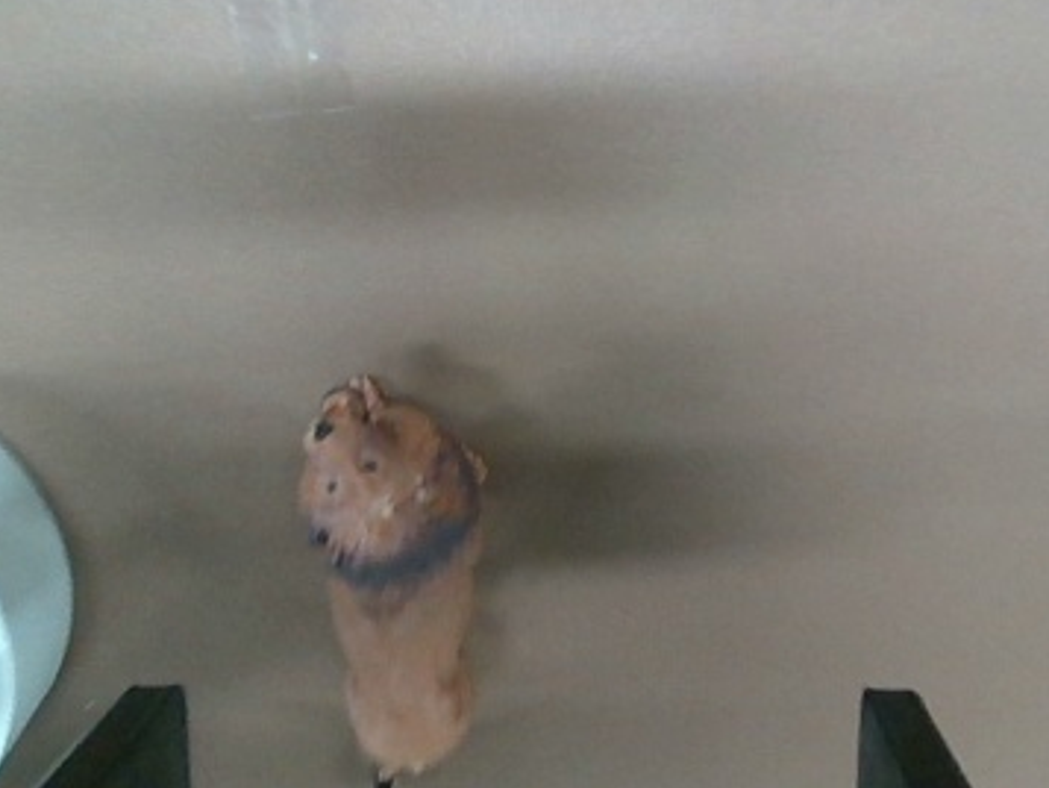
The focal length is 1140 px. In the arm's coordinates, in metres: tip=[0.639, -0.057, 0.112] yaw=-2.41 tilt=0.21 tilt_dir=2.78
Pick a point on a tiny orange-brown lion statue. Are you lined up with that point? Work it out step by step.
Tiny orange-brown lion statue: pixel (392, 574)
Going straight down, the gripper lands at: (510, 415)
Offset right in the image ≈ -0.024 m
Offset up in the image ≈ -0.003 m
Image right, in the arm's axes = (cos(yaw), sin(yaw)) = (cos(-2.41), sin(-2.41)) = (-0.744, -0.668)
Image up, in the arm's axes = (-sin(yaw), cos(yaw)) = (0.668, -0.744)
Move = offset right × image right + offset up × image up = -0.024 × (-0.744, -0.668) + (-0.003) × (0.668, -0.744) = (0.016, 0.018) m
Goal = tip + move = (0.639, -0.057) + (0.016, 0.018) = (0.655, -0.039) m
Distance to move = √(0.016² + 0.018²) = 0.024 m
Lined up (within 0.02 m)? 0.024 ≥ 0.02, so no
